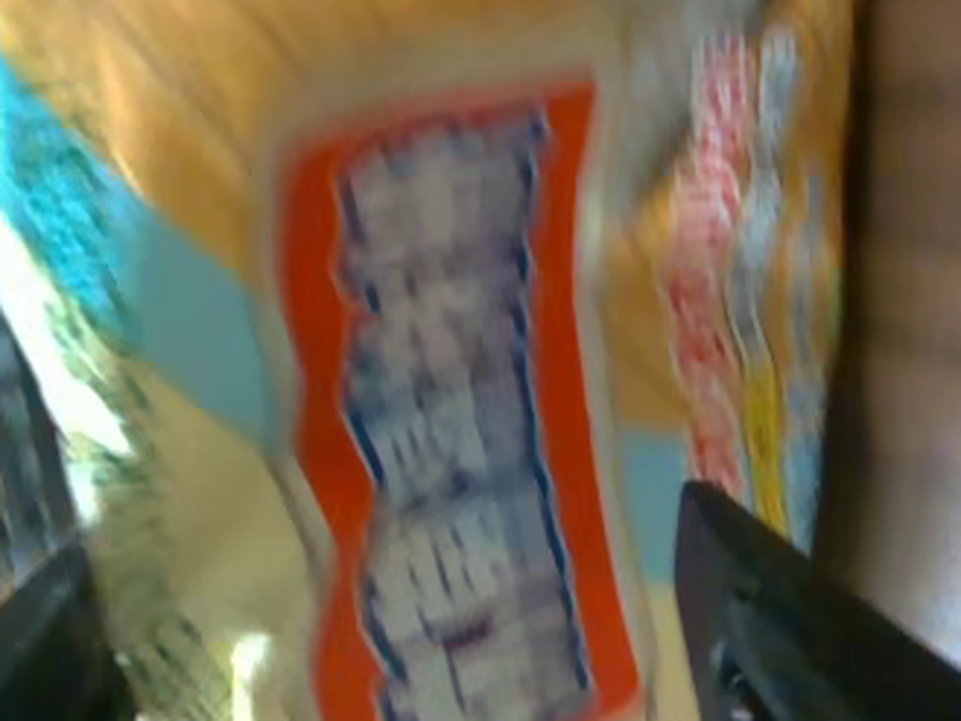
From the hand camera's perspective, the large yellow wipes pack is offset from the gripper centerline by 12 millimetres up.
